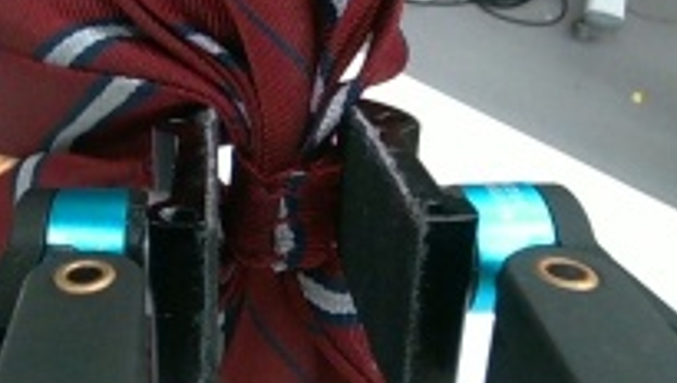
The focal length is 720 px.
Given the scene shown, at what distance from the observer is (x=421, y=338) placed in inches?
3.26

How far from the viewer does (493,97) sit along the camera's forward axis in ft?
4.377

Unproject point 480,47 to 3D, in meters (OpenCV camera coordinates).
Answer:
(0.263, -0.275, 1.417)

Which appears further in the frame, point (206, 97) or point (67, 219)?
point (206, 97)

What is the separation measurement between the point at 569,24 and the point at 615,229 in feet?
4.126

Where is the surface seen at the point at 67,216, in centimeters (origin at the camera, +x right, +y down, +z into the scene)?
(-3.1, 0.3, 7.8)

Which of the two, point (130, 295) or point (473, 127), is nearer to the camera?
point (130, 295)

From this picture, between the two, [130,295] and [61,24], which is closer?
[130,295]

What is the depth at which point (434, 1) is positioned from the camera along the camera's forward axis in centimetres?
148.5

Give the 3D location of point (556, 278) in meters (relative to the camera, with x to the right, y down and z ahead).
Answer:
(0.020, 0.008, 0.074)

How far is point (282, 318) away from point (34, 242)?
1.66 inches

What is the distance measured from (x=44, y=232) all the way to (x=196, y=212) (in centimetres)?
1.7

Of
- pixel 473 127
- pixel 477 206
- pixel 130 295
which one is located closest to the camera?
pixel 130 295

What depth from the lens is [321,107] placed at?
10.4 centimetres

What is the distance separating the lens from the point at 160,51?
10.2 cm

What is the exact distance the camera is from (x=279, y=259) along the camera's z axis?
0.103 m

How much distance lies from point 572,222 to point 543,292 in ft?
0.063

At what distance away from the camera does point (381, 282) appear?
0.089m

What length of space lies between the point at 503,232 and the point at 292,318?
3.7 centimetres

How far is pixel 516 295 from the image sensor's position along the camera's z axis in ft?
0.235

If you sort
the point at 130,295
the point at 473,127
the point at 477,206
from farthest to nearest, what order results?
1. the point at 473,127
2. the point at 477,206
3. the point at 130,295

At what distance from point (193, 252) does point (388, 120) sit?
0.036m

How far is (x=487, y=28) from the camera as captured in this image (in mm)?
1458
